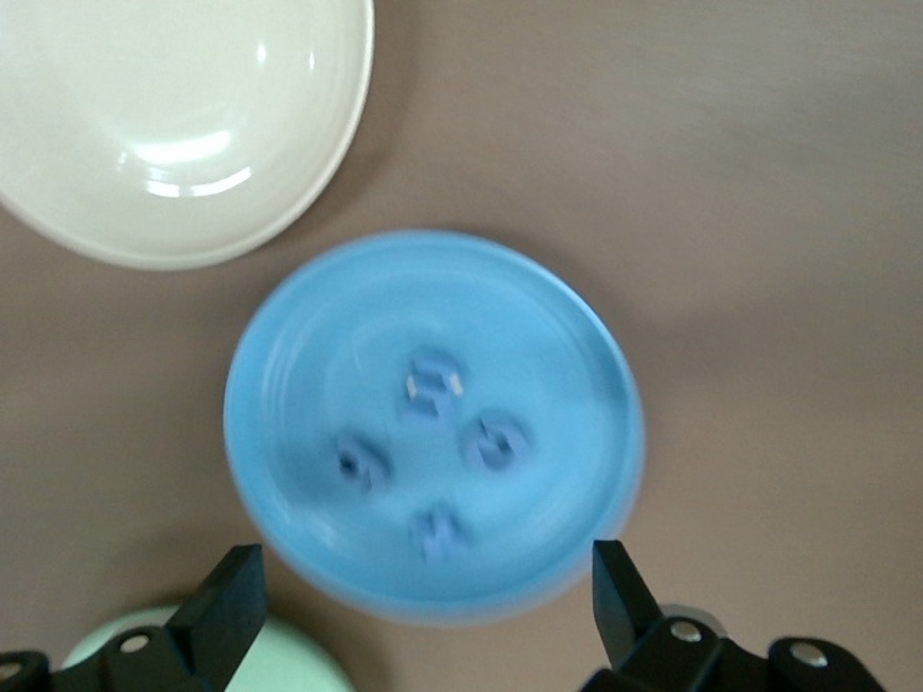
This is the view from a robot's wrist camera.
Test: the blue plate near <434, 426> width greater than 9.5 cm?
yes

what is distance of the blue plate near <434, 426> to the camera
286 mm

